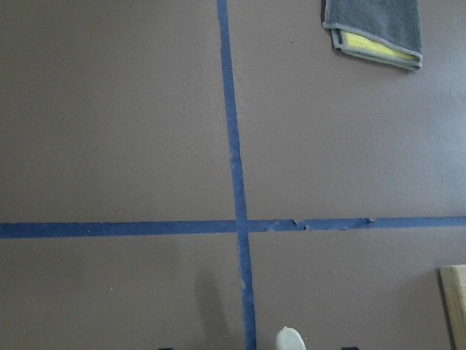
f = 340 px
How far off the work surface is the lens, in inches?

10.0in

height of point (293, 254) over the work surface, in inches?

0.0in

